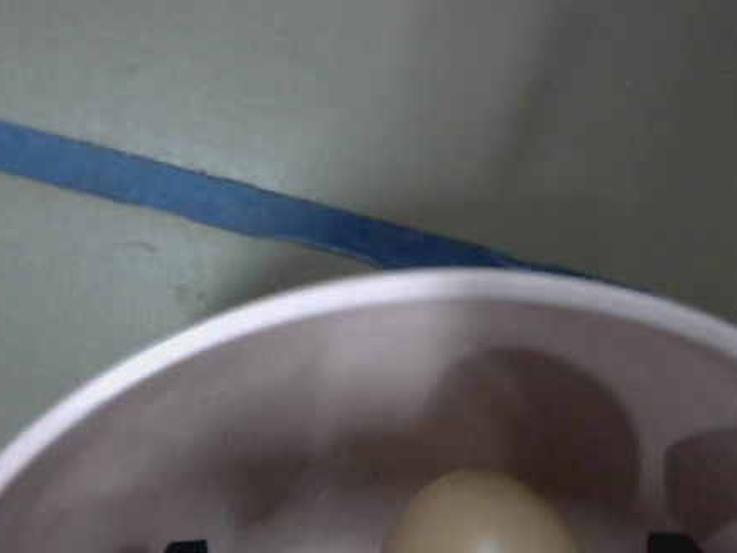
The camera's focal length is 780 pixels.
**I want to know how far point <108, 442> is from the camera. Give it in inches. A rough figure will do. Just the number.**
5

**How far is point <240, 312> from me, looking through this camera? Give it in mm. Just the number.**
146

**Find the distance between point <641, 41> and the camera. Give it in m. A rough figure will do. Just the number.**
0.15

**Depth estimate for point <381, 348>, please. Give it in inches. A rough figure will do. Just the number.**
6

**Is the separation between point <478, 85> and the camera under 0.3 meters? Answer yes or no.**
Yes.

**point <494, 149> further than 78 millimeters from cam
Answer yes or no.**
Yes.

